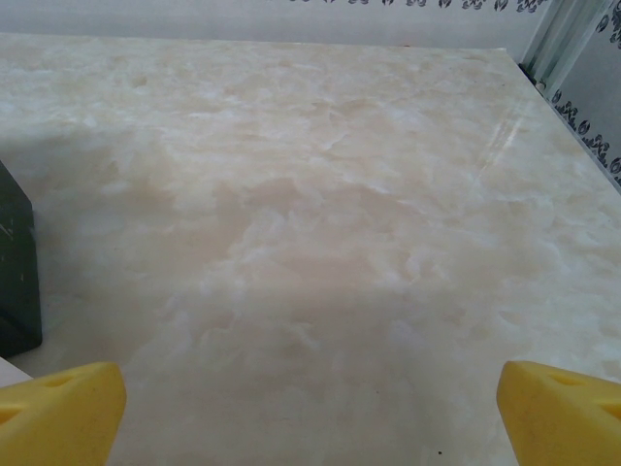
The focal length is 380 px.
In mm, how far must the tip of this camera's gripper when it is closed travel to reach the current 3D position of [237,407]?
94

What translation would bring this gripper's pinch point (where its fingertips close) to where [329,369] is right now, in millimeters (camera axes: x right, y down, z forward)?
(8, 29, 91)

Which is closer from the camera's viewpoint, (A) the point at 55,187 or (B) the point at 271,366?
(B) the point at 271,366

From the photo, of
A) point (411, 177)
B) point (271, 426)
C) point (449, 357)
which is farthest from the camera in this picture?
point (411, 177)

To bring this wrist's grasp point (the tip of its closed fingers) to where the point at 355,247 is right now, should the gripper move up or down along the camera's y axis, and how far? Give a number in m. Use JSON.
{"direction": "up", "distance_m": 0.029}

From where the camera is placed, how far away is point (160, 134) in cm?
28.7

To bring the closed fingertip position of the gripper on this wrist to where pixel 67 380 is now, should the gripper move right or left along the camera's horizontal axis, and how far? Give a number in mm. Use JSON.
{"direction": "left", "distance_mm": 52}

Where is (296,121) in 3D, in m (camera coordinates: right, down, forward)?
(-0.011, -0.093, 0.308)

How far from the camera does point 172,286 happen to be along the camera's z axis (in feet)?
0.679

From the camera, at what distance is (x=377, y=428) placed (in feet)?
0.555

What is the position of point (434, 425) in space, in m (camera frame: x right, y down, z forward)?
(0.056, 0.085, 0.171)

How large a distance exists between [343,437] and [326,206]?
5.44 inches

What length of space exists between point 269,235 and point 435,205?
115mm

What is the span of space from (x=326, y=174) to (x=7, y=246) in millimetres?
187

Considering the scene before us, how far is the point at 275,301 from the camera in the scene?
20.6cm

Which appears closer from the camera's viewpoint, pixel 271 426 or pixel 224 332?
pixel 271 426

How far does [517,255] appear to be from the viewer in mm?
237

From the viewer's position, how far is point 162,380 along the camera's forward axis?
0.176 metres

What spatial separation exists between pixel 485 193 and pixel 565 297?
0.285 ft

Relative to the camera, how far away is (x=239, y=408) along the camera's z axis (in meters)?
0.171

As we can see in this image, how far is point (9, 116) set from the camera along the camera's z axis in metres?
0.289

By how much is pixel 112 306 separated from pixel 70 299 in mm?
23

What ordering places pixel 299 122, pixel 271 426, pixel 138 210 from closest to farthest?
pixel 271 426 < pixel 138 210 < pixel 299 122

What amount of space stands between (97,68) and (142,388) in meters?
0.299

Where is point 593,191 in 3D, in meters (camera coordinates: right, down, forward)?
(0.210, -0.034, 0.280)

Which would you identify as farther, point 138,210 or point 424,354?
point 138,210

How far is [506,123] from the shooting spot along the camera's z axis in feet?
1.077
